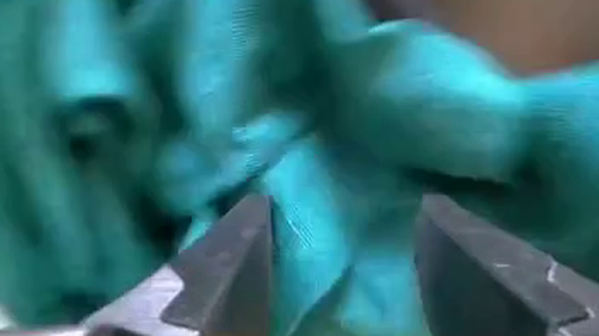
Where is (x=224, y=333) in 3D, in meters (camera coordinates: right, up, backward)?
(-0.009, -0.019, -0.065)

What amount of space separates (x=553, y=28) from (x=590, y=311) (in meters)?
0.159

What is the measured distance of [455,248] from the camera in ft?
0.278

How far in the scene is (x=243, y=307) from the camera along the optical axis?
0.249ft

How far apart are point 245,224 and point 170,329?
0.102ft

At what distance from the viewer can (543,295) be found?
67 millimetres

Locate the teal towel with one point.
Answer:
(253, 104)

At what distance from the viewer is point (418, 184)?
140 mm

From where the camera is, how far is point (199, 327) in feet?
0.192

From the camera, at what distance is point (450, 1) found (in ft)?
0.622

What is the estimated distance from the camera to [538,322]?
6.3 centimetres

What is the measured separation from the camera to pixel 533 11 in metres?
0.192

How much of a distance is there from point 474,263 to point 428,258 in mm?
18

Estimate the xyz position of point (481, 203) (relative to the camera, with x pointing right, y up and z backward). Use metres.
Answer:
(0.045, -0.008, -0.140)

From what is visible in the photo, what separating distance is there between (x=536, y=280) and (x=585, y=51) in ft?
0.525
